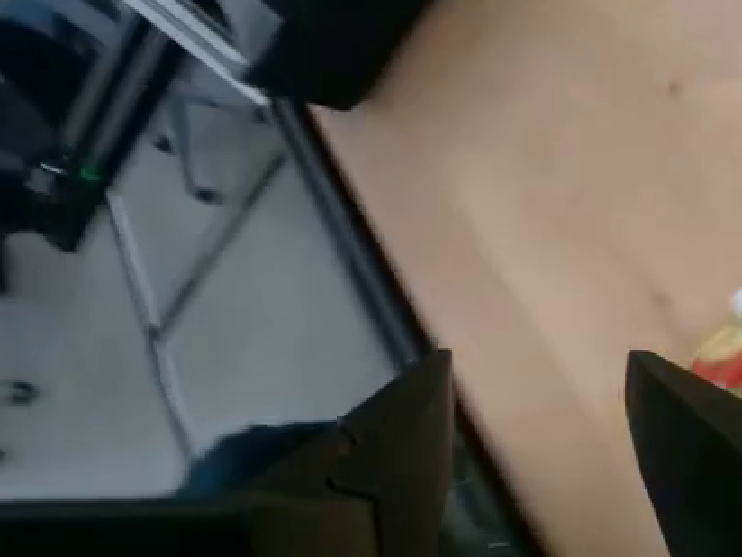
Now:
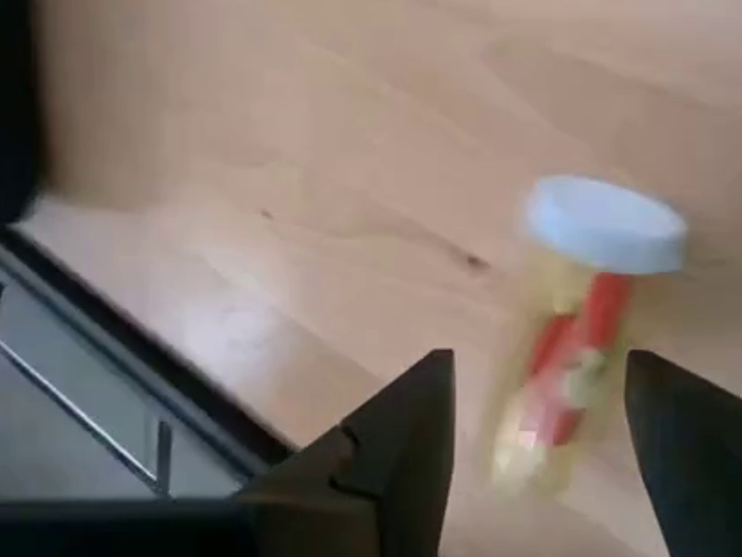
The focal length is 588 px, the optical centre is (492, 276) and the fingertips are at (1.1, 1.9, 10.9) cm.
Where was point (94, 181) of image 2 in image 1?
[402, 114]
